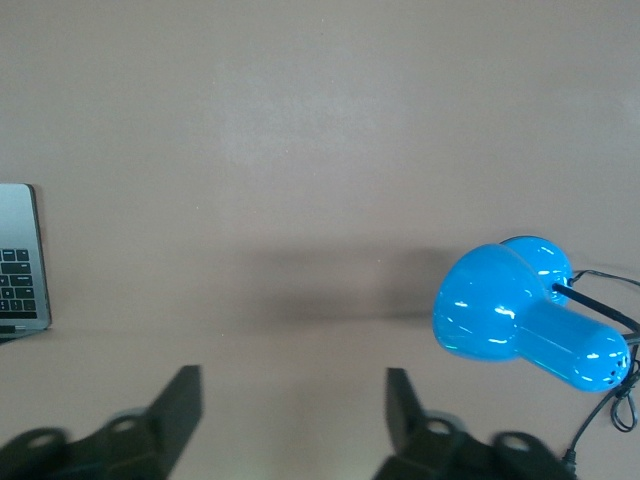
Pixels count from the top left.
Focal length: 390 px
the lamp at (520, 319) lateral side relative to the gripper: right
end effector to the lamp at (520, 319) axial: 15.4 cm
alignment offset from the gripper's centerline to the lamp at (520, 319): 17.7 cm to the right, 2.3 cm down
